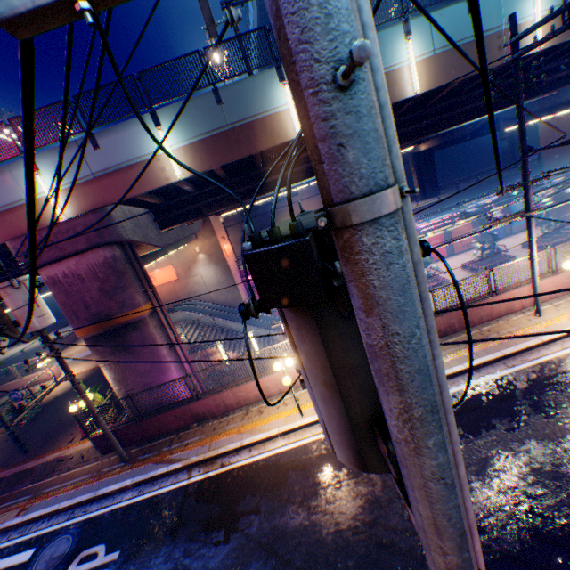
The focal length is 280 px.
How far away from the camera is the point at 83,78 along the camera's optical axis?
442 centimetres

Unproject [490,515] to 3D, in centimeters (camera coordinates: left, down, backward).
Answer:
(-439, 492, -609)

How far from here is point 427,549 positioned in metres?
1.22

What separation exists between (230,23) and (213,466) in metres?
11.4

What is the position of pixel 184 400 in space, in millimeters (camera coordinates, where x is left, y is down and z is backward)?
(4043, 4654, -11500)

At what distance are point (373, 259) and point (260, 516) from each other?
9380 millimetres

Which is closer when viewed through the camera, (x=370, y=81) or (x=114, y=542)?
(x=370, y=81)

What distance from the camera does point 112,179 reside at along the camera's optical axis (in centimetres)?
1129

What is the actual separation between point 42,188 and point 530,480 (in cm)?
1773

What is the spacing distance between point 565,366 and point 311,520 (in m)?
8.89

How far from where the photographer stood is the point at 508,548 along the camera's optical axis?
553 centimetres

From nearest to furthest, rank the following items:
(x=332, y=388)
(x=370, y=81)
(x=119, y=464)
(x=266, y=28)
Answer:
(x=370, y=81)
(x=332, y=388)
(x=266, y=28)
(x=119, y=464)

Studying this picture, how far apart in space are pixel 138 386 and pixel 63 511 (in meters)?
4.61

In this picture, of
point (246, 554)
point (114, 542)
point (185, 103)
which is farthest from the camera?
point (114, 542)

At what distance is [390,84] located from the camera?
11.2 m

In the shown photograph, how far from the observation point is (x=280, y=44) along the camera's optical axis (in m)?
0.70

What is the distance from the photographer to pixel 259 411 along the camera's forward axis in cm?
1125

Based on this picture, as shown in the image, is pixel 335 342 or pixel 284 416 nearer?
pixel 335 342

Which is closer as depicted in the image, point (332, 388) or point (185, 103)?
point (332, 388)

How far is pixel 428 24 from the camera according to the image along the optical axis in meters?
10.7

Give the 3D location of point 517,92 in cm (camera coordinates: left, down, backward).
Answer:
(-718, -597, -882)

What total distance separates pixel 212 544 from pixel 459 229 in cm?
3785

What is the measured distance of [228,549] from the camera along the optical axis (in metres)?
7.18
